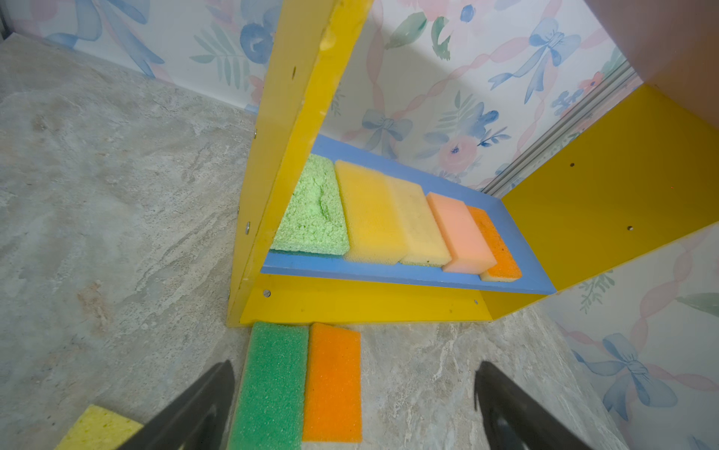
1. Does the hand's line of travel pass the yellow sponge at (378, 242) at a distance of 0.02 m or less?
no
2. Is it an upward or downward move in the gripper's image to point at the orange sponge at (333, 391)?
For the fingers to point right at the orange sponge at (333, 391), the wrist-cam view says move down.
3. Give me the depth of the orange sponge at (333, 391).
The orange sponge at (333, 391) has a depth from the camera of 0.295 m.
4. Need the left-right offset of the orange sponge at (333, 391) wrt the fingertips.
For the fingers to line up with the orange sponge at (333, 391), the hand should shift 0.021 m left.
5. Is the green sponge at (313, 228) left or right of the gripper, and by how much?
The side-to-side move that centers the gripper on the green sponge at (313, 228) is 0.033 m left.
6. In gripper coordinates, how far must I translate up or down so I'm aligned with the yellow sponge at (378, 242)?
The TCP, moving up or down in the gripper frame to center on the yellow sponge at (378, 242), needs to go 0.032 m down.
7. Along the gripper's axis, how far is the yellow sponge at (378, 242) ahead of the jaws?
In the gripper's forward direction, the gap from the tips to the yellow sponge at (378, 242) measures 0.154 m.
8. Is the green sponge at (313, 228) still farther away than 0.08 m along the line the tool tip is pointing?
yes
